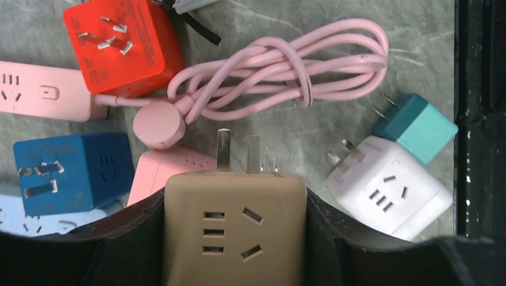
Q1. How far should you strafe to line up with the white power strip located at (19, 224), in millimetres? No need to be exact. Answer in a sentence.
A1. The horizontal offset in the image from the tool tip to the white power strip located at (19, 224) is 212 mm left.

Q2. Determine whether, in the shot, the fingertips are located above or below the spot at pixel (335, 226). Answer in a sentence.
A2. In the shot, the fingertips are above the spot at pixel (335, 226).

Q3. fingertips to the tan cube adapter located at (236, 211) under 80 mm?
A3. Yes.

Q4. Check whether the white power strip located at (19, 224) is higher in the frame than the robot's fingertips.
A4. No.

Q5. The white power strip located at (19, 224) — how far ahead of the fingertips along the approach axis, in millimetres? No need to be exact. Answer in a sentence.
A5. Measured along the approach axis, the fingertips are short of the white power strip located at (19, 224) by 10 mm.

